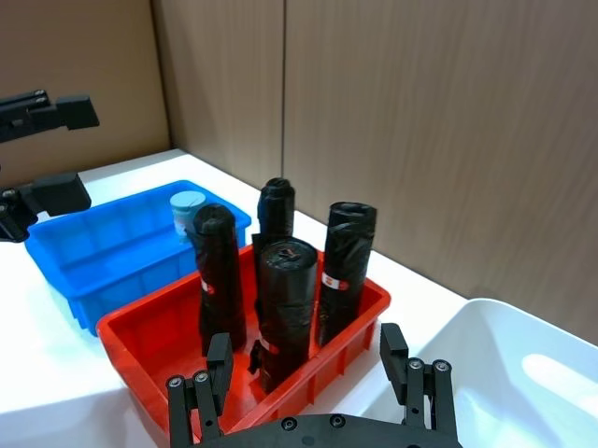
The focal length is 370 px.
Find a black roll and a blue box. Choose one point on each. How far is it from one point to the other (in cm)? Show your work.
Black roll: at (351, 219), depth: about 33.7 cm
Blue box: at (108, 254), depth: about 53.6 cm
Offset across the image: about 32.9 cm
Depth offset = 53.6 - 33.7 = 19.9 cm
Total distance = sqrt(offset across the image^2 + depth offset^2) = sqrt(32.9^2 + 19.9^2) = 38.5 cm
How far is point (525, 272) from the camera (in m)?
0.426
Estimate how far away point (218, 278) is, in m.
0.343
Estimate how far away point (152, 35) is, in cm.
79.2
